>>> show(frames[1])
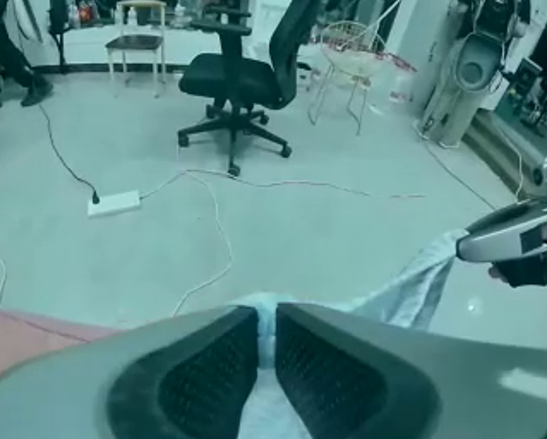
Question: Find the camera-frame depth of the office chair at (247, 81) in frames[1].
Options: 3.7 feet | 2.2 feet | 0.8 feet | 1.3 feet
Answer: 3.7 feet

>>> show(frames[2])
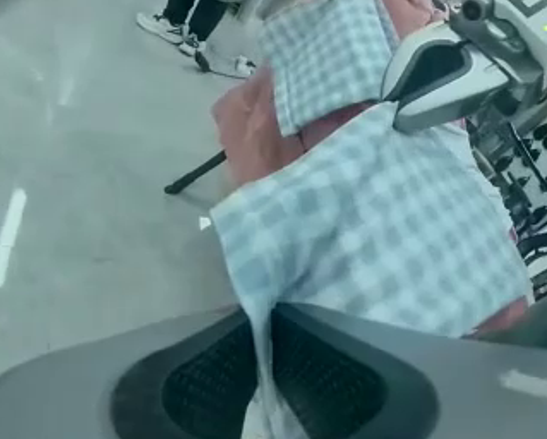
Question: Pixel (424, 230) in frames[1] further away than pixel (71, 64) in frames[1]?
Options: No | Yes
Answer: No

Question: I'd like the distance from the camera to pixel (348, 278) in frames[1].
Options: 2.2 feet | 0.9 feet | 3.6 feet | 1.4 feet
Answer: 3.6 feet

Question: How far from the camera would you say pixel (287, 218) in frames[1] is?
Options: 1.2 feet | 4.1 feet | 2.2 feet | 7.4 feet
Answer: 4.1 feet

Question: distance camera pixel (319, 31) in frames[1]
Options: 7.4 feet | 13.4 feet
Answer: 7.4 feet

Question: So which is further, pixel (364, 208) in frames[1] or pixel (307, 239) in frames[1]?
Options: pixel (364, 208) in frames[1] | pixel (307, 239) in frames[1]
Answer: pixel (364, 208) in frames[1]

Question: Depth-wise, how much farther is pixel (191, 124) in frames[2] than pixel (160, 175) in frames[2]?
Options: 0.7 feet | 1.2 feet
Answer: 0.7 feet

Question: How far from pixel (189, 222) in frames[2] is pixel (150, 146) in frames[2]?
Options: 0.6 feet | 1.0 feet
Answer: 1.0 feet

